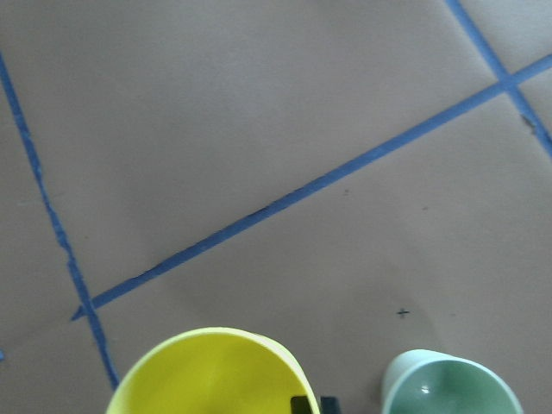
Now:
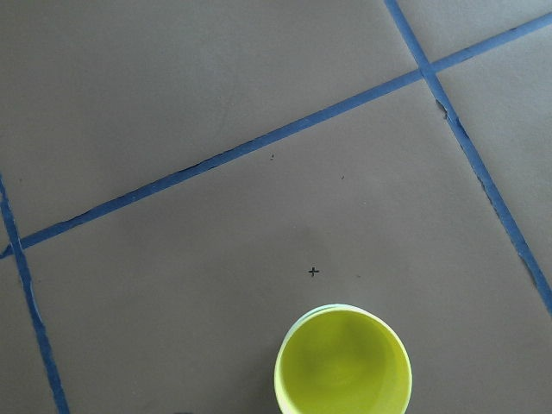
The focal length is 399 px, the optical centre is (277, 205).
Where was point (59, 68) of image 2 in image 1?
[112, 116]
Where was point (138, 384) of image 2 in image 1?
out of view
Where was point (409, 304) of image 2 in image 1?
[515, 344]
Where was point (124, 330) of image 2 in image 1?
hidden
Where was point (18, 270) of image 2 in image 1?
[92, 331]
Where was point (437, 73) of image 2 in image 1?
[520, 85]
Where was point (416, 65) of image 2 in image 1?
[494, 79]
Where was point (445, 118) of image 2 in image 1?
[533, 134]
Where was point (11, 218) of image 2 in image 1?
[80, 277]
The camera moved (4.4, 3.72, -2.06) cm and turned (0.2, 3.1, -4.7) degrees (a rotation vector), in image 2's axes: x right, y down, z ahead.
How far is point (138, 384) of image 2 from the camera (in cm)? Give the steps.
Same point in image 1: out of view, so can't triangulate
Estimated depth ~ 32.8 cm
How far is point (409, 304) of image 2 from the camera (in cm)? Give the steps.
Same point in image 1: (515, 344)
Lens distortion: small
Corrected for the turn = (515, 344) rotated by (-0.2, -3.1, 4.7) degrees = (475, 359)
Parallax in x = 475 - 409 = 66 px
Pixels from centre = 475 - 277 = 198 px
Depth = (focal length * move right - pixels from centre * move ahead) / parallax = (399 * 4.4 - 198 * (-2.06)) / 66 = (1755.6 - (-407.88)) / 66 = 2163.48 / 66 = 32.8 cm
